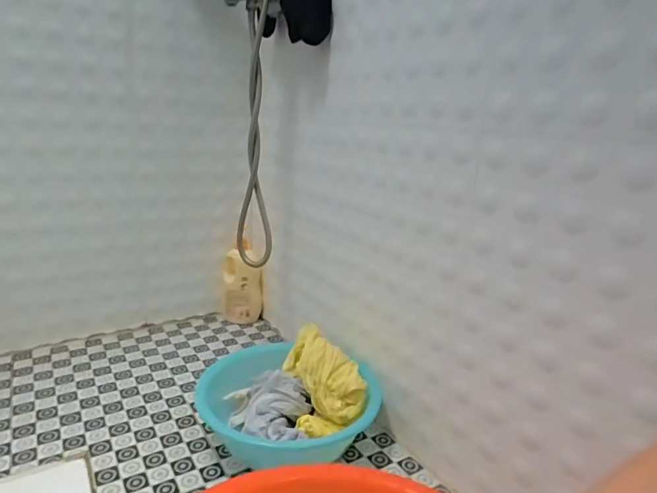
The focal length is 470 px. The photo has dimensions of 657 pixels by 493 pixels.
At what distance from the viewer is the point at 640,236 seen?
0.477 metres

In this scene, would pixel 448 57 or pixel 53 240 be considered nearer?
pixel 448 57

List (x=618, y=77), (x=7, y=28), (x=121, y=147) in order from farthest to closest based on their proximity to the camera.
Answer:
(x=121, y=147) > (x=7, y=28) > (x=618, y=77)

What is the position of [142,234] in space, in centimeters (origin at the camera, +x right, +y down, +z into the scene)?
(-43.3, -2.7, 108.9)

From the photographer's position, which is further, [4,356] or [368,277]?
[4,356]

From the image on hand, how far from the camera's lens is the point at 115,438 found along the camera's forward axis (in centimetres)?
83.8

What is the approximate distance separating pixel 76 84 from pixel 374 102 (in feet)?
1.960

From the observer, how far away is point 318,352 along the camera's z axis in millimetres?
855

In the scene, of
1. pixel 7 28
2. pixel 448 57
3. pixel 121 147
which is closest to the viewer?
pixel 448 57

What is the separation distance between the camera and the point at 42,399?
3.023 ft

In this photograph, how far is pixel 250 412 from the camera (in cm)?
81.4

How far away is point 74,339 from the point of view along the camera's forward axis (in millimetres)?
1110

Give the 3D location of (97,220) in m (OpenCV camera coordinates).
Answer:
(-0.509, -0.057, 1.031)

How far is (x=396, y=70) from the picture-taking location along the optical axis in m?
0.699

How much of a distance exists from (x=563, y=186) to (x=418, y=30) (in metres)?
0.294

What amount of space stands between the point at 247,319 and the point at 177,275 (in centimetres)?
20.9

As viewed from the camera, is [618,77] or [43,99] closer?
[618,77]

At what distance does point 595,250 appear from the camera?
51.3 cm

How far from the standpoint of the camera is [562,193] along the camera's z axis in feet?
1.729

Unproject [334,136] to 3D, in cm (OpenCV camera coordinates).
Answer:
(1.0, -19.9, 84.9)

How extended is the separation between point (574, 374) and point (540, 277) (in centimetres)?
11.9

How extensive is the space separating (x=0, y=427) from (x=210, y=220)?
1.929 ft

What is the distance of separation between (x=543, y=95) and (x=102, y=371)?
991 millimetres
